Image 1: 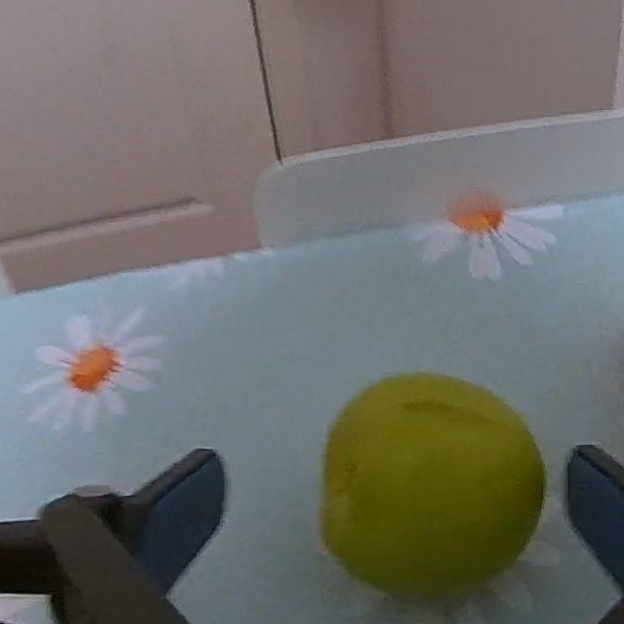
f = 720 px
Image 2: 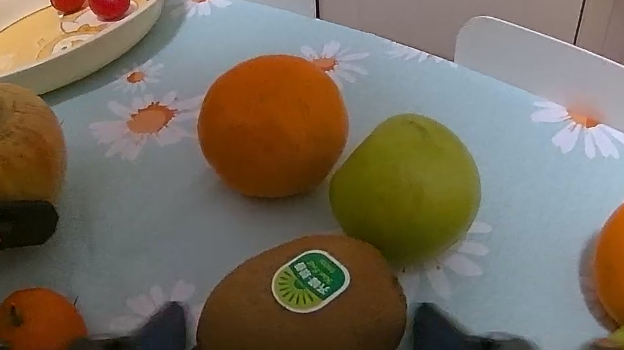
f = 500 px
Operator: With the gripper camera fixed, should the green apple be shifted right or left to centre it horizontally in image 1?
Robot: left
